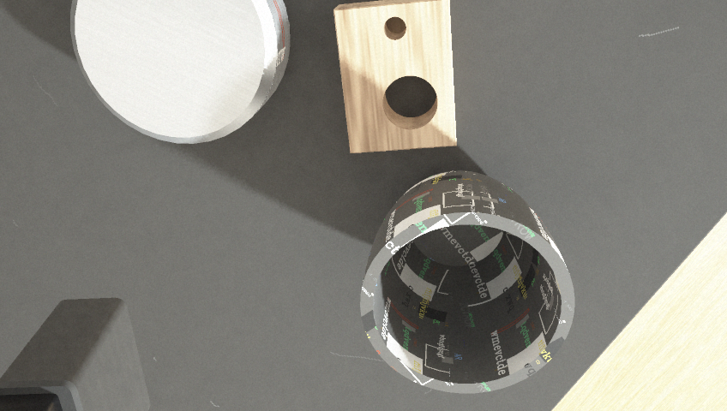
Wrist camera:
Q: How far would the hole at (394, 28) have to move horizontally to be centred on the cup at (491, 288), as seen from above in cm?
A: 9.9
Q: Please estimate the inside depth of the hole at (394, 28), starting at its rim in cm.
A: 1.8
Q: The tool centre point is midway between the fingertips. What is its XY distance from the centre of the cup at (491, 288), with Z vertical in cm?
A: 7.7
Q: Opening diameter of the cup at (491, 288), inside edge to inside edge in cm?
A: 7.0
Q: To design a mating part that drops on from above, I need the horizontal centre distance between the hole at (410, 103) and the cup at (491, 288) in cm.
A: 6.8
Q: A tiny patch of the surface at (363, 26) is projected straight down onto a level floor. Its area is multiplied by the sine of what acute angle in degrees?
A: 90
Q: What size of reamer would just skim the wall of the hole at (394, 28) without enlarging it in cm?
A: 0.9
